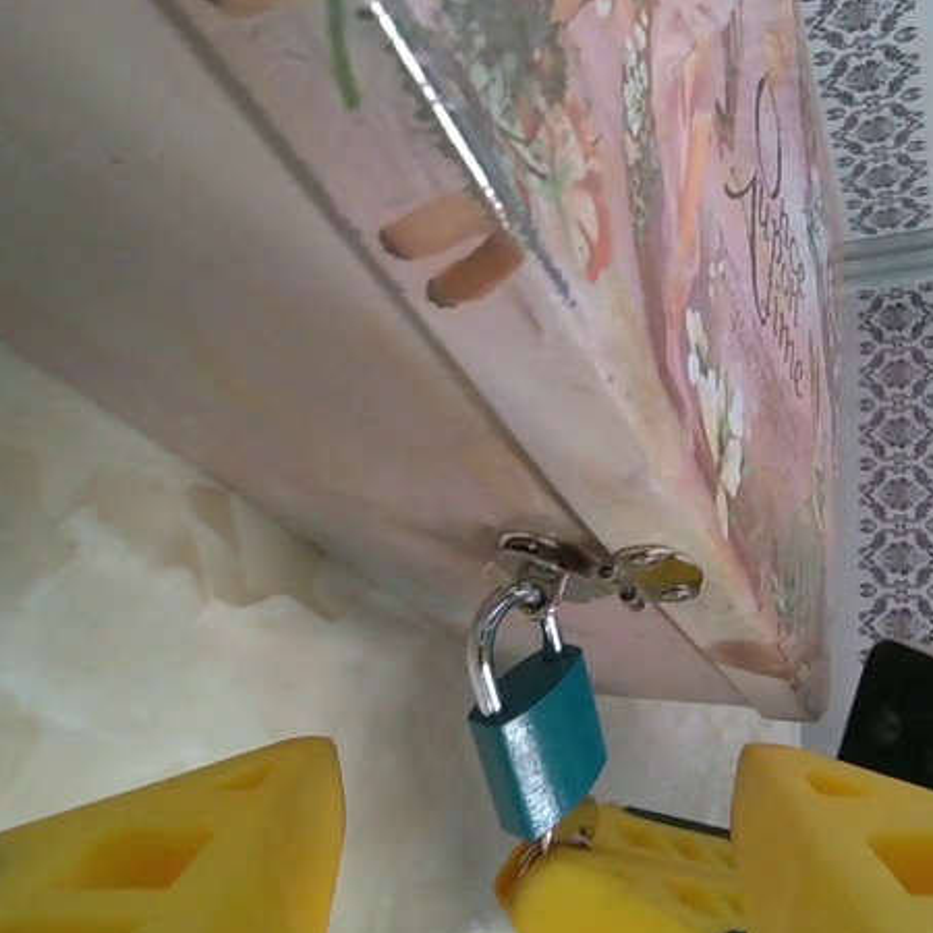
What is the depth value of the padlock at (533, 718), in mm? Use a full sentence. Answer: The padlock at (533, 718) sits 132 millimeters from the camera.
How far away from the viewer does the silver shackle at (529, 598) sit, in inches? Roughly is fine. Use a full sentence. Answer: The camera sees the silver shackle at (529, 598) at a depth of 5 inches.
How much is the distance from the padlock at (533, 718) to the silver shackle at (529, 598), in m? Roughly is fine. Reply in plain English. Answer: Straight-line distance, the padlock at (533, 718) to the silver shackle at (529, 598): 0.02 meters.
